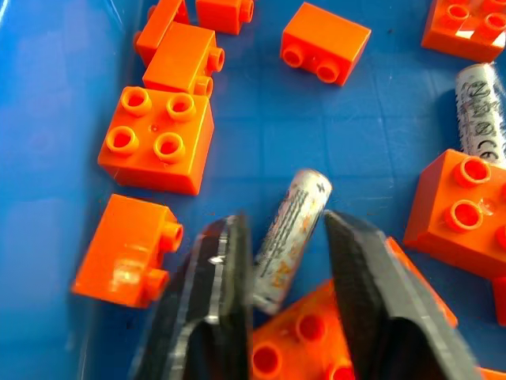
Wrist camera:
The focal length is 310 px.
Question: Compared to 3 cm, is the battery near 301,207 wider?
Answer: nope

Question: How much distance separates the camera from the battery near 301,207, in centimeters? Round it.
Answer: about 10 cm

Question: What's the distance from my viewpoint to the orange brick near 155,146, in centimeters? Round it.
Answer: about 10 cm

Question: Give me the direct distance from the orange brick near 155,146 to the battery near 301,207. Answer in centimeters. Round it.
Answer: about 5 cm

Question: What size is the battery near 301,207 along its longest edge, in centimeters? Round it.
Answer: about 5 cm

